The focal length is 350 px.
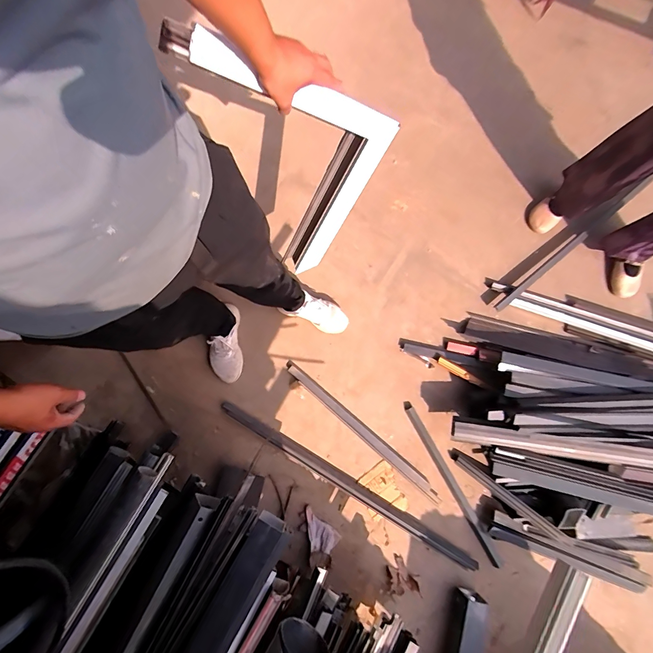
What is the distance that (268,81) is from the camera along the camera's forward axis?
1.800ft

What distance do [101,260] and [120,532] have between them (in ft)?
2.774

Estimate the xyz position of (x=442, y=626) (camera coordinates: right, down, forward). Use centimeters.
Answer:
(38.5, 99.7, 117.6)

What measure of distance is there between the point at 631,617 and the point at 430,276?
1.393 metres

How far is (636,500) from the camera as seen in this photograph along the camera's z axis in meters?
1.136

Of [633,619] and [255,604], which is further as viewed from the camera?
[633,619]

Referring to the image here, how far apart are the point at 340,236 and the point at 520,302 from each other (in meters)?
0.770

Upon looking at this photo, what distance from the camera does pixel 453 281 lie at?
144.5 centimetres

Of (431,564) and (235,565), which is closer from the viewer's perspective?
(235,565)

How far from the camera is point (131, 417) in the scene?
130.2 centimetres

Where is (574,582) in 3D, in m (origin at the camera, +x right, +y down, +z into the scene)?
(0.261, 0.269, 0.372)

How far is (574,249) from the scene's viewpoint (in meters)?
1.460

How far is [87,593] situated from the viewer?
2.793ft

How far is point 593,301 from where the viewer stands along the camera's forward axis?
1444 mm

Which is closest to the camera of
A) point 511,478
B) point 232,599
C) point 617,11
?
point 232,599

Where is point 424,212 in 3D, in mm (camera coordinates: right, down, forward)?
(427, -498, 1546)

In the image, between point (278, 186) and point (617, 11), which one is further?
point (617, 11)

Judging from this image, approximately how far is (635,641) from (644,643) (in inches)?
1.40

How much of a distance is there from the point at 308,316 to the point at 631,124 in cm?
113.3

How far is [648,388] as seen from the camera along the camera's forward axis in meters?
1.176

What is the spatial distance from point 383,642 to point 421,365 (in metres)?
0.833

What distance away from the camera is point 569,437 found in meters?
1.098

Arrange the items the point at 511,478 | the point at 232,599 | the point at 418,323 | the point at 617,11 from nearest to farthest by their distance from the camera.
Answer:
1. the point at 232,599
2. the point at 511,478
3. the point at 418,323
4. the point at 617,11
